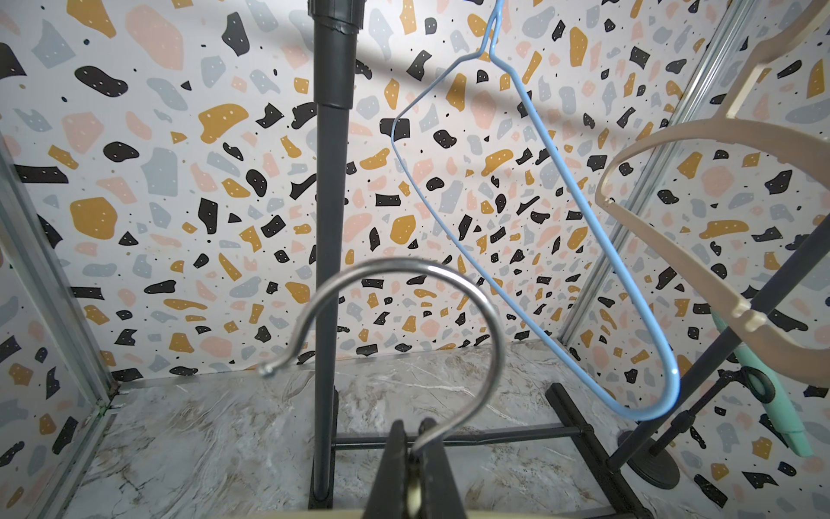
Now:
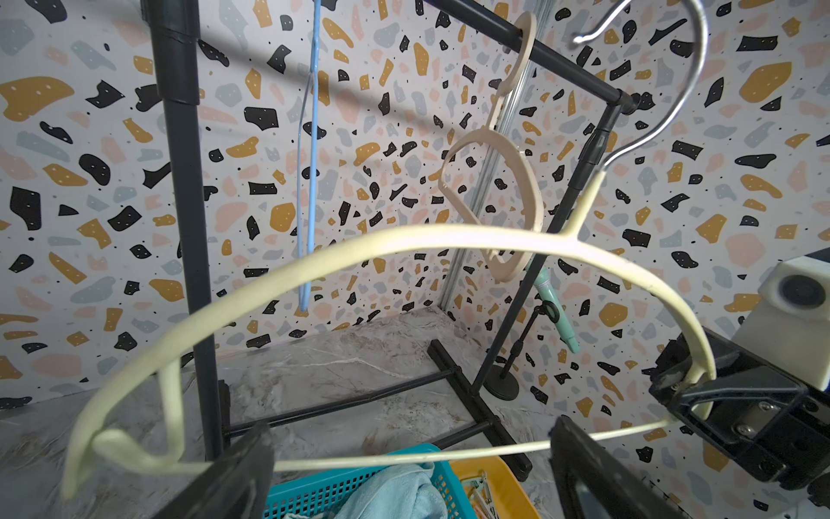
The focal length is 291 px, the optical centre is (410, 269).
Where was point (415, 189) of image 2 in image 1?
[548, 202]
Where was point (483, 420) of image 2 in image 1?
[626, 511]
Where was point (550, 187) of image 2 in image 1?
[760, 202]
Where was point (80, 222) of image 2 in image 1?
[241, 228]
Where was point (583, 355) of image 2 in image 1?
[810, 459]
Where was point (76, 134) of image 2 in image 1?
[246, 152]
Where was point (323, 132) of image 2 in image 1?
[453, 141]
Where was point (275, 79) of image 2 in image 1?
[412, 87]
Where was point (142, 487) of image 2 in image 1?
[260, 478]
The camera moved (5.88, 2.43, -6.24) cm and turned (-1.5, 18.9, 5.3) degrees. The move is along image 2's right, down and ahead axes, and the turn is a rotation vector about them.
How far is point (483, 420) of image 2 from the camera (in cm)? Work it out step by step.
Match in image 1: (626, 511)
Lens distortion: small, but non-square pixels can throw off triangulation
Depth by eye: about 70.8 cm
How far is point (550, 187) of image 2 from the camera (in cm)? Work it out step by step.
Match in image 1: (760, 202)
Lens distortion: small
Without the rotation = (760, 202) rotated by (1.5, -18.9, -5.3) degrees = (583, 191)
Shift in x = 583 - 550 = 33 px
Pixels from centre = 583 - 410 = 173 px
Depth = (focal length * move right - pixels from centre * move ahead) / shift = (291 * 5.88 - 173 * (-6.24)) / 33 = (1711.08 - (-1079.52)) / 33 = 2790.6 / 33 = 84.6 cm
